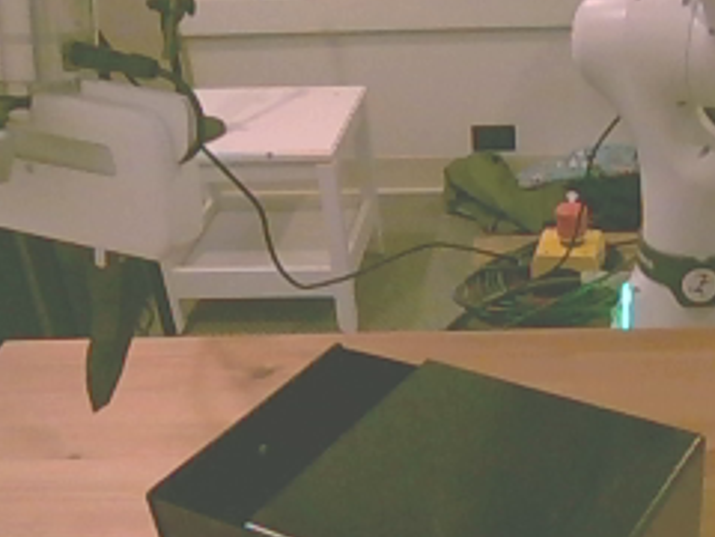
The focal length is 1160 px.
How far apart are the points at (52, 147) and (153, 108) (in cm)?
5.8
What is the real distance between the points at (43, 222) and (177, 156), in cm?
8.0
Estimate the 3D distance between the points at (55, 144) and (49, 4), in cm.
6.5
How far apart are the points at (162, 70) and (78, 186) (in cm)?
7.2
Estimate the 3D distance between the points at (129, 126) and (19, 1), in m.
0.069
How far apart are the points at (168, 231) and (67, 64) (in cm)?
8.9
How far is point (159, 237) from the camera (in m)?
0.563
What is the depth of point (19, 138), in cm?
56.6
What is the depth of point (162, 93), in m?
0.548
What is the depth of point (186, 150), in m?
0.559
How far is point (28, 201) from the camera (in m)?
0.576
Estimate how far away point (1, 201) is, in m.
0.580
